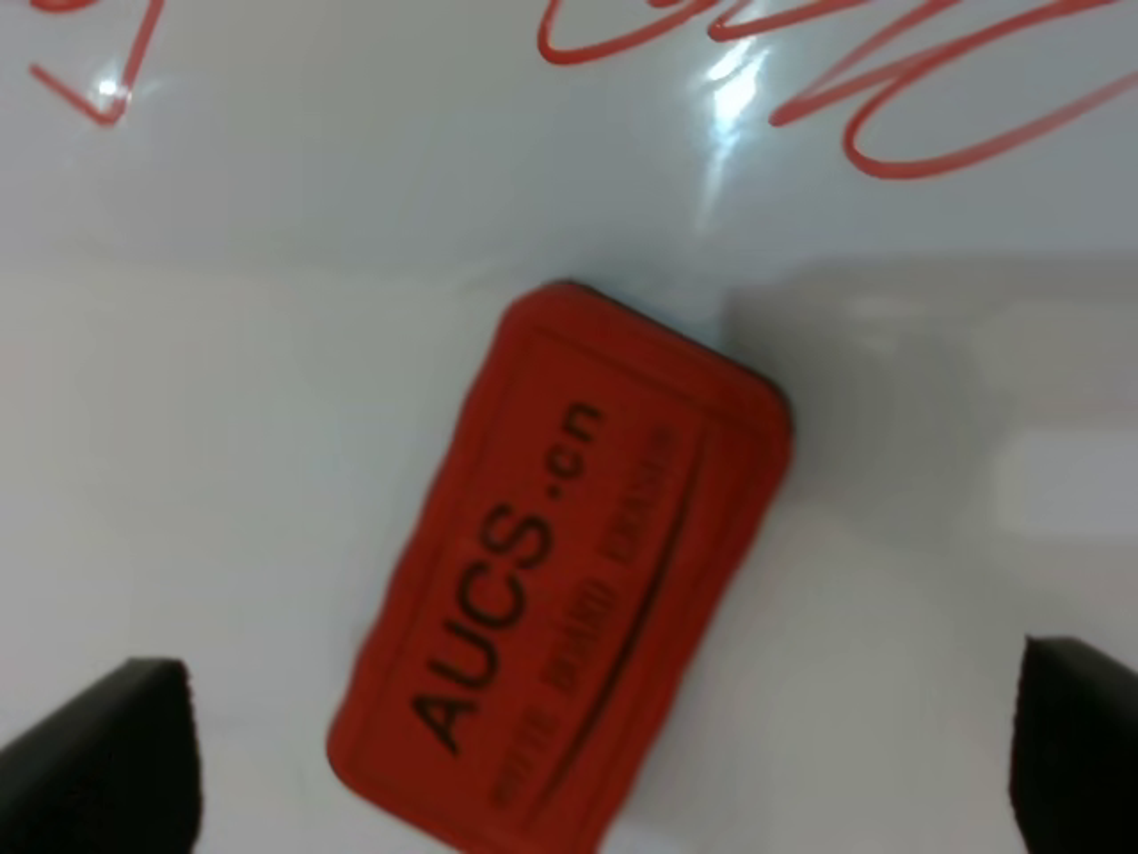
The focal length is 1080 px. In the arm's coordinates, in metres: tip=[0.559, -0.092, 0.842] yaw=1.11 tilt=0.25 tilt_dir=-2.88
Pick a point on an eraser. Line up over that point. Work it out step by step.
Eraser: pixel (614, 467)
Going straight down, the gripper lands at: (648, 491)
Gap right in the image ≈ -0.006 m
Gap up in the image ≈ 0.005 m
Image right, in the arm's axes = (cos(yaw), sin(yaw)) = (cos(1.11), sin(1.11)) = (0.445, 0.896)
Image up, in the arm's axes = (-sin(yaw), cos(yaw)) = (-0.896, 0.445)
Move = gap right × image right + gap up × image up = -0.006 × (0.445, 0.896) + 0.005 × (-0.896, 0.445) = (-0.007, -0.003) m
Goal = tip + move = (0.559, -0.092) + (-0.007, -0.003) = (0.552, -0.095) m
Length of the move = √((-0.007)² + (-0.003)²) = 0.008 m
Lined up to begin with (within 0.02 m)? 0.008 < 0.02, so yes
